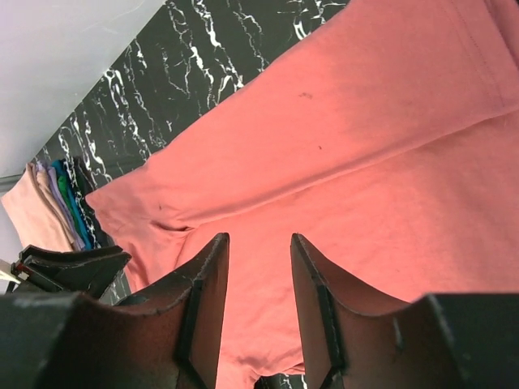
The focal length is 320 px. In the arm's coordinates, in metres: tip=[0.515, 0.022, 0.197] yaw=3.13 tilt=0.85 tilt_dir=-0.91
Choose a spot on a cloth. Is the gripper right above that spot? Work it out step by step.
Cloth: pixel (371, 143)
Going straight down, the gripper lands at: (375, 180)
Gap right in the picture ≈ -0.005 m
Gap up in the picture ≈ 0.034 m
Picture right, in the arm's axes = (cos(yaw), sin(yaw)) = (cos(3.13), sin(3.13)) = (-1.000, 0.012)
Picture up, in the arm's axes = (-sin(yaw), cos(yaw)) = (-0.012, -1.000)
Move = gap right · picture right + gap up · picture up = -0.005 · (-1.000, 0.012) + 0.034 · (-0.012, -1.000) = (0.005, -0.034) m
New position = tip + move = (0.515, 0.022) + (0.005, -0.034) = (0.520, -0.012) m
Length of the move = √(0.005² + (-0.034)²) = 0.034 m
Lined up (within 0.02 m)? 0.034 ≥ 0.02, so no
